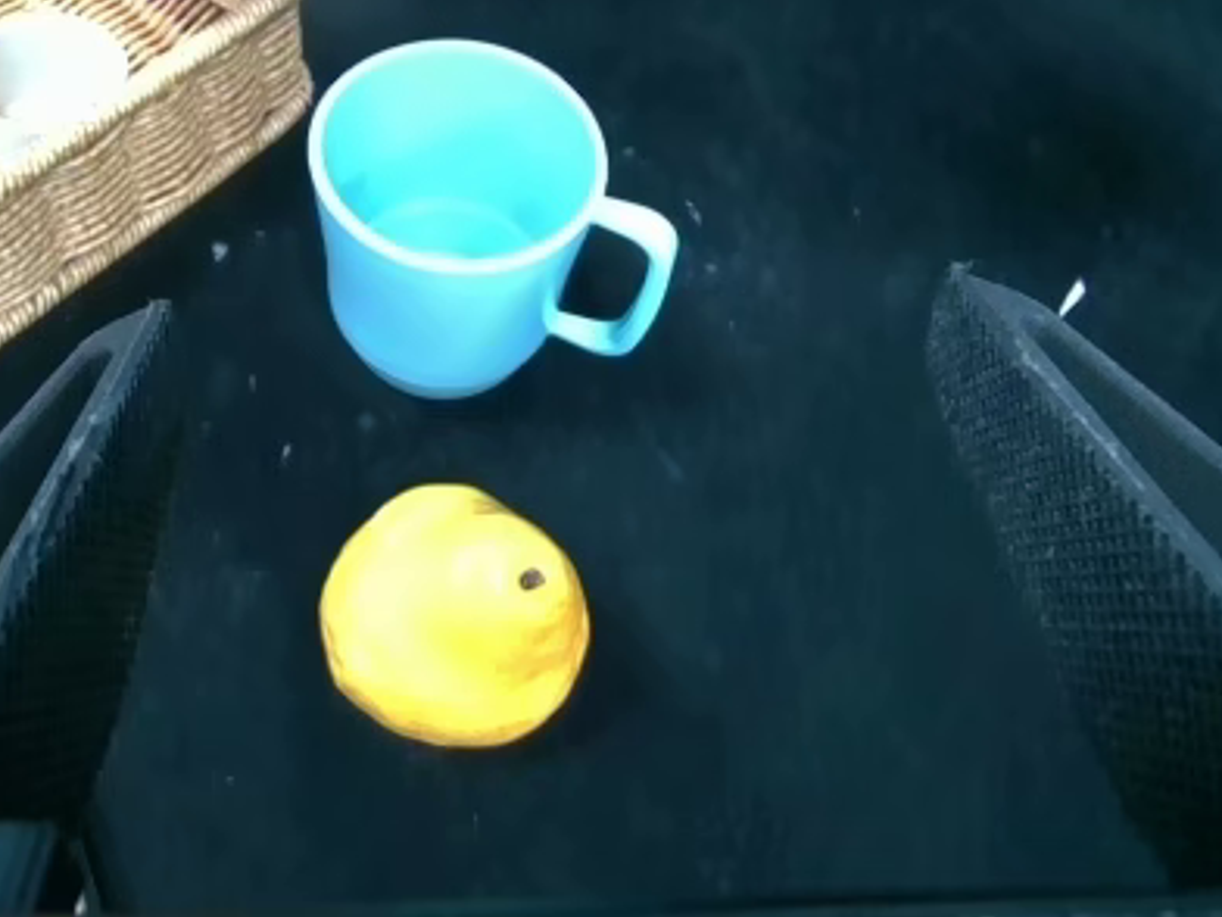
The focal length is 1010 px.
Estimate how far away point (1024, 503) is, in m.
0.10
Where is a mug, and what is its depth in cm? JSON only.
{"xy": [456, 145], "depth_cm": 31.9}
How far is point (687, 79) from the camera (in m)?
0.42
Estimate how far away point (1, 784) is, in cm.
7.4
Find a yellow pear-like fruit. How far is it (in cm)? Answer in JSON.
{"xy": [456, 628], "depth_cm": 24.2}
